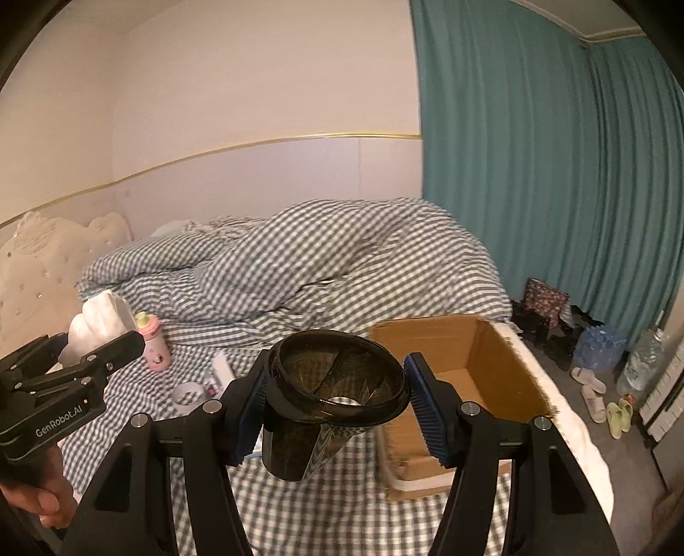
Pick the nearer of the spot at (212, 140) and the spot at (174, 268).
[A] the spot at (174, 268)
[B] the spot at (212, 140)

[A] the spot at (174, 268)

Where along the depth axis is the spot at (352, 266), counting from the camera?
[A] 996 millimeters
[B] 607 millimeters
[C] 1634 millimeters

[B] 607 millimeters

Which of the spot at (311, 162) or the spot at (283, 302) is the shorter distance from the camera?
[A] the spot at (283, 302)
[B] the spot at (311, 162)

[A] the spot at (283, 302)

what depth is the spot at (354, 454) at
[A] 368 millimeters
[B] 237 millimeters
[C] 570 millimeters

[A] 368 millimeters

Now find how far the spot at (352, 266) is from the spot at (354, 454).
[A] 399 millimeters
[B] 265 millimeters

[A] 399 millimeters

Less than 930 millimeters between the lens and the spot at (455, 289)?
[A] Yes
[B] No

[A] Yes

